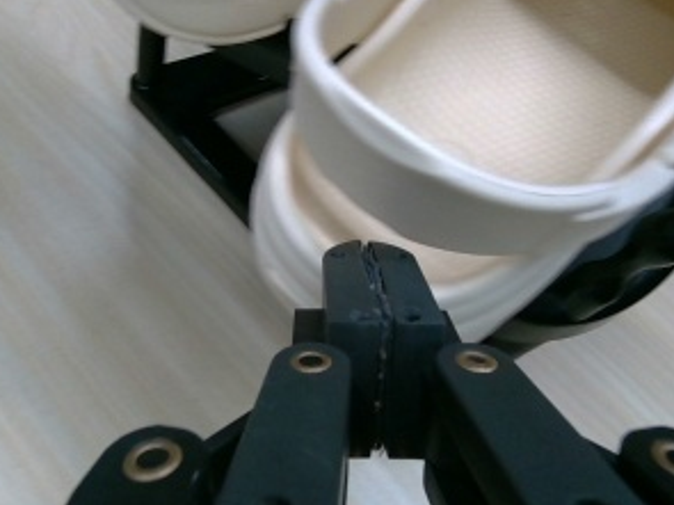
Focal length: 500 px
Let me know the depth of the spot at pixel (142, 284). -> 24.2 cm
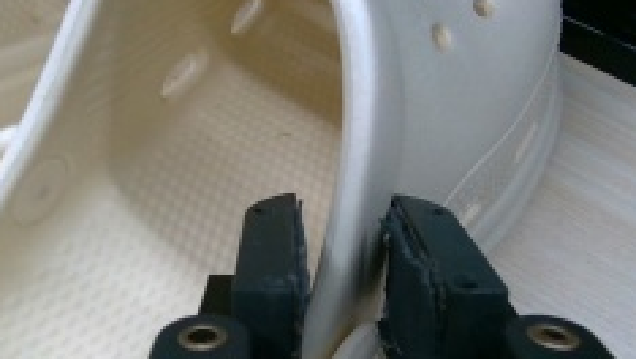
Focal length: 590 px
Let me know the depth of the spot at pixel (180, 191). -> 17.6 cm
